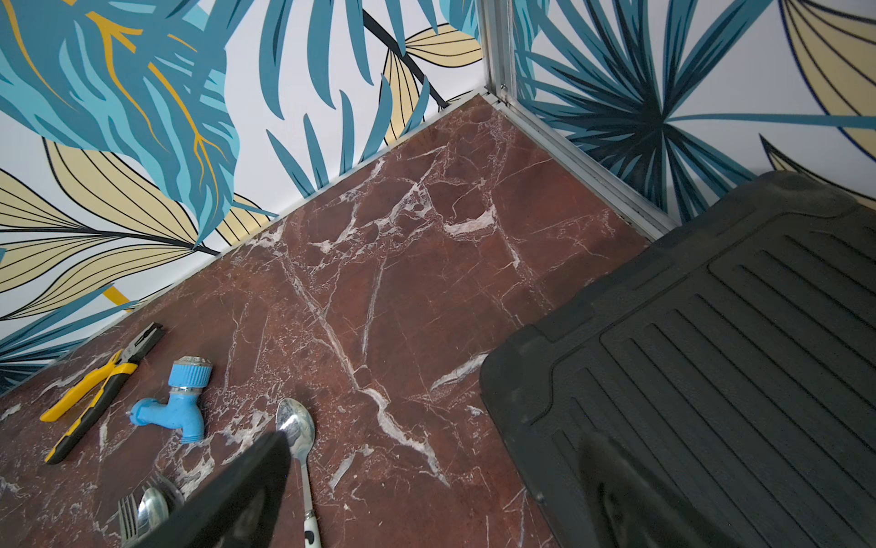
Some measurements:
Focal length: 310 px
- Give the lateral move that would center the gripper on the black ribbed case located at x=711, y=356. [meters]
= right: 0.166
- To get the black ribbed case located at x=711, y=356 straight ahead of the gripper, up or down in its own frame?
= down
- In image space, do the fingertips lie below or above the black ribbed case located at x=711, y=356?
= below
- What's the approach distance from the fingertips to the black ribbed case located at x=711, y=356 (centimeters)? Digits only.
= 8.0
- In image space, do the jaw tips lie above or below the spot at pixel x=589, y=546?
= above
